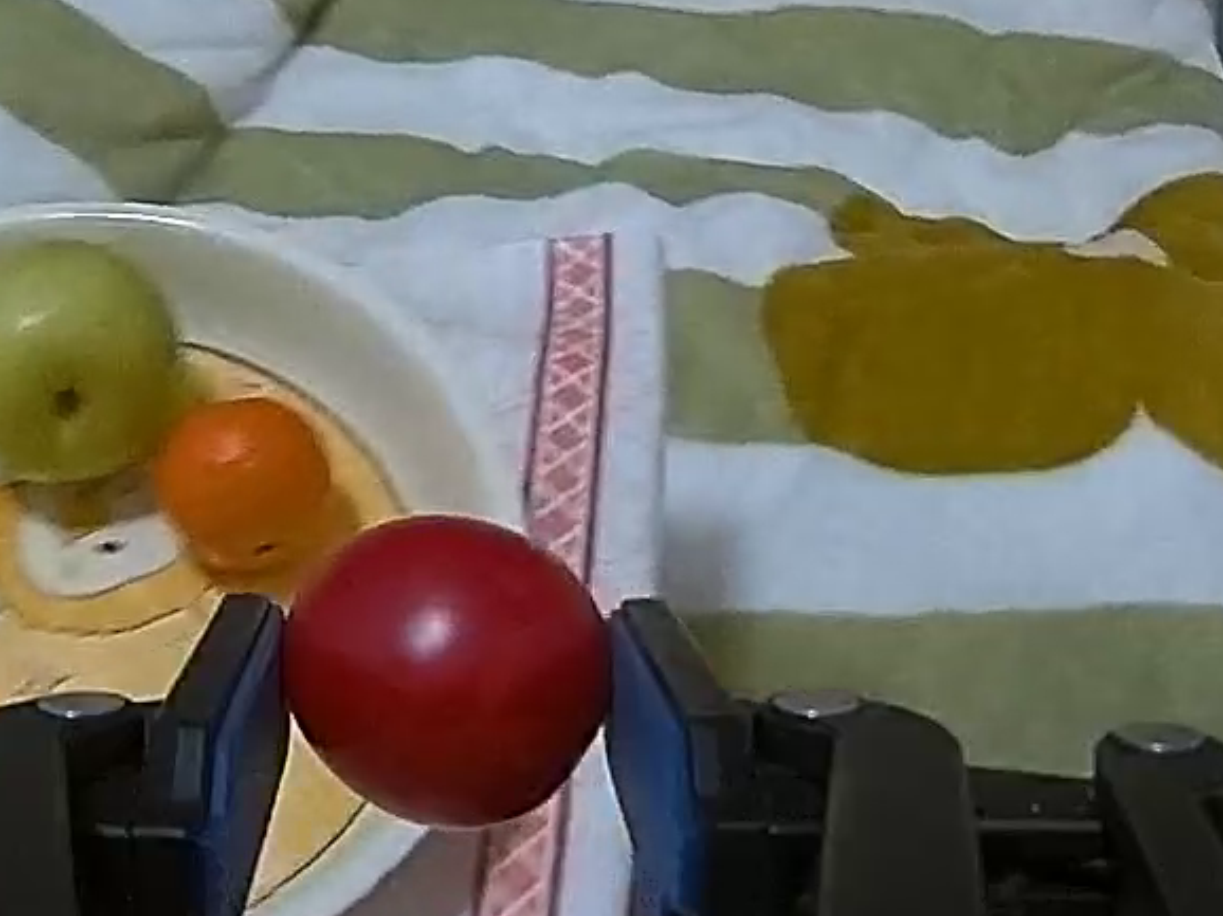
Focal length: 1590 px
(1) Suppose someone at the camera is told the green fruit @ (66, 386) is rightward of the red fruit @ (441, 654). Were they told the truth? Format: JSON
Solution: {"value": "no"}
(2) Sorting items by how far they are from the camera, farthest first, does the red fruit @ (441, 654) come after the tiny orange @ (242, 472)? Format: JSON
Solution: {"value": "yes"}
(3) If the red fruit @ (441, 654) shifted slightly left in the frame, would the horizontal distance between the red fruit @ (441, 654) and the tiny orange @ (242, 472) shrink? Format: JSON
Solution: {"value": "yes"}
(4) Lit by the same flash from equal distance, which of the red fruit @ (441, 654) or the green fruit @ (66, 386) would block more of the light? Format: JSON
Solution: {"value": "the green fruit"}
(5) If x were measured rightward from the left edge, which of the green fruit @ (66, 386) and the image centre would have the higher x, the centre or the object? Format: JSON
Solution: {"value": "the centre"}
